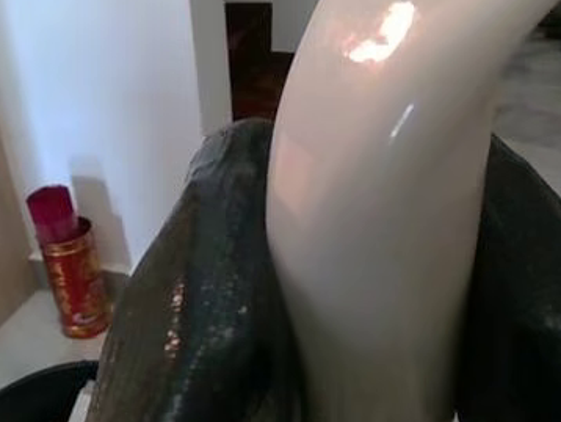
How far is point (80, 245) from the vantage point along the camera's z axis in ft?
3.880

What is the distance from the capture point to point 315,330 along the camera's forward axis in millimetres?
64

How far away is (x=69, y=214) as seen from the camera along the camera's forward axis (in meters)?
1.156

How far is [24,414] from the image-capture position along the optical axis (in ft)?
2.784

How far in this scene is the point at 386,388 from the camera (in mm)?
67

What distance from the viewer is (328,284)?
6.0cm

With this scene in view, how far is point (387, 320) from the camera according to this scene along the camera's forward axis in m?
0.062

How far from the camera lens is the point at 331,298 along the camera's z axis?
61 millimetres
